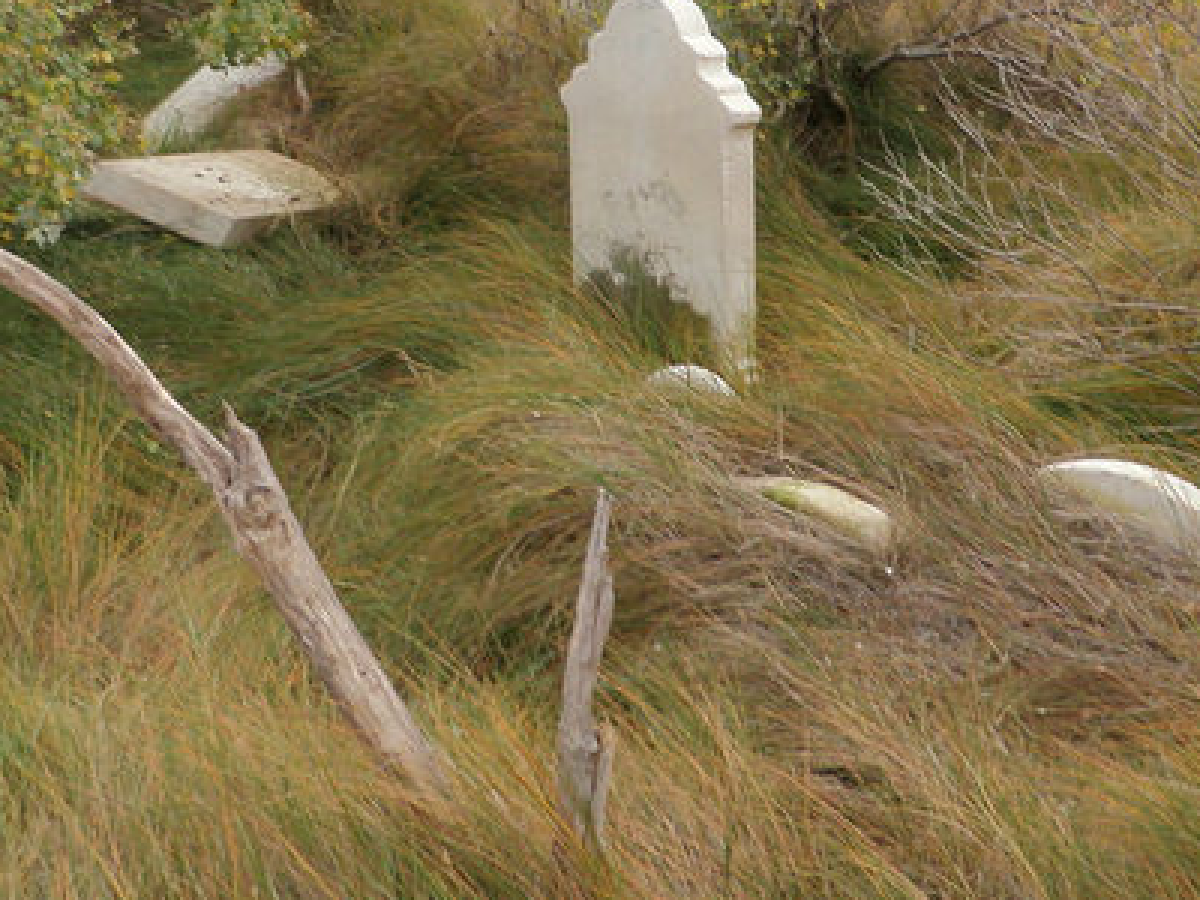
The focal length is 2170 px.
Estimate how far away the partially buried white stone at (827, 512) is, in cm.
464.1
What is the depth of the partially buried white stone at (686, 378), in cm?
542.2
